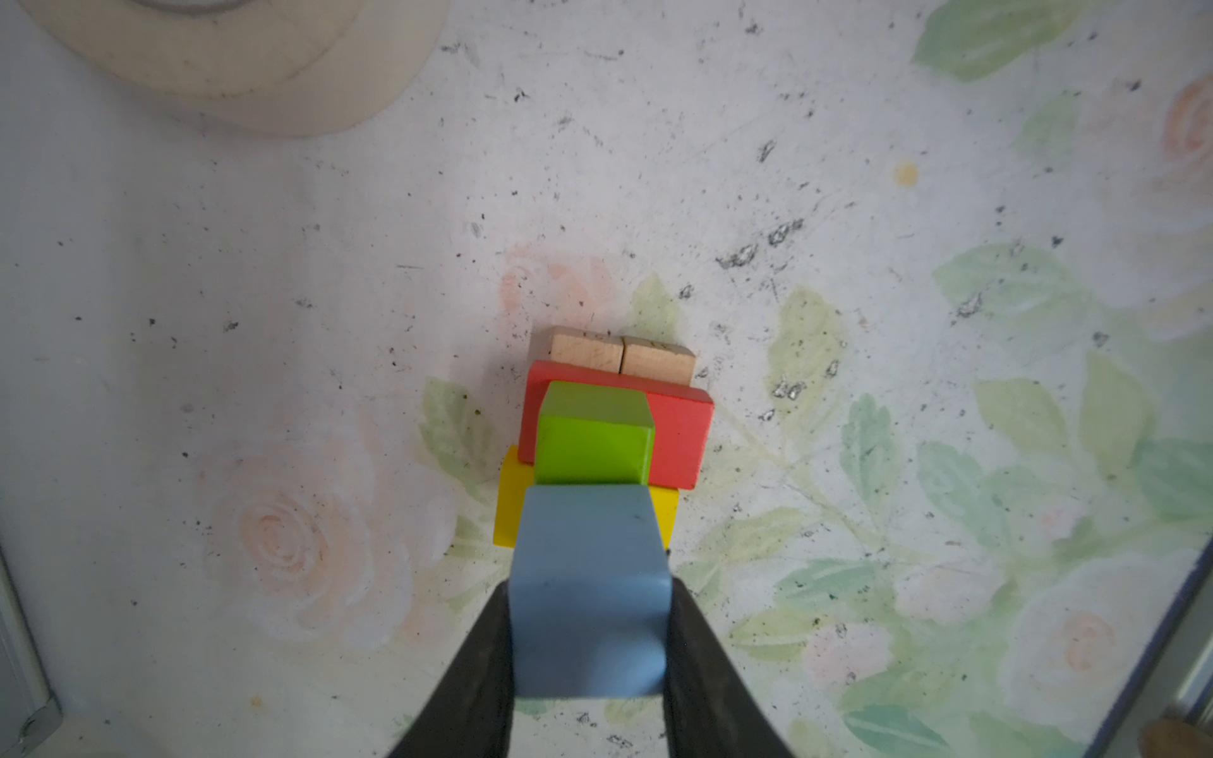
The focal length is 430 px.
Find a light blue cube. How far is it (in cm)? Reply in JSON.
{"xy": [591, 585], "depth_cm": 7.9}
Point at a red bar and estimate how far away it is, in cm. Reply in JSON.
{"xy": [680, 406], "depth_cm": 13.6}
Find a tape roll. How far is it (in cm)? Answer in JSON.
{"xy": [292, 67], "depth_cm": 11.0}
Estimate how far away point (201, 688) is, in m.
0.203
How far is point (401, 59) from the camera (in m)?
0.132
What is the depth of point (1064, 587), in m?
0.181
